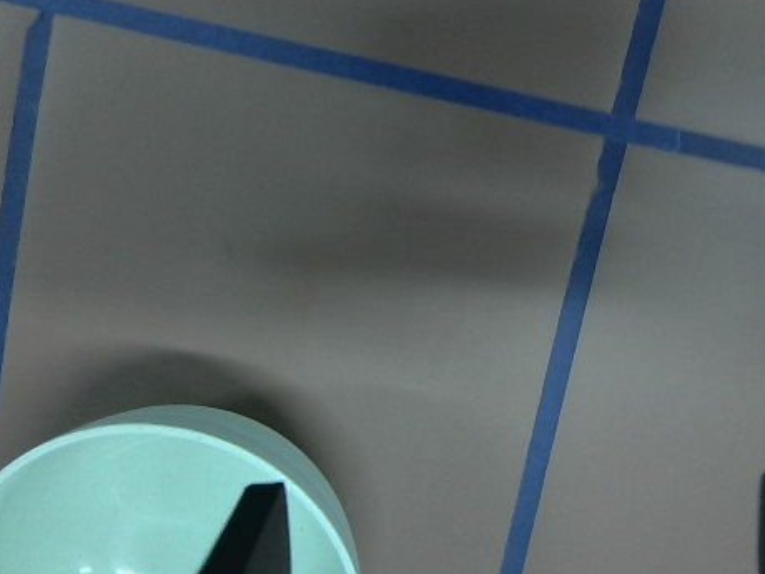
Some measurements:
Question: What is the distance that the fingertips are from the green bowl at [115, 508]?
a) 950 mm
b) 465 mm
c) 227 mm
Answer: c)

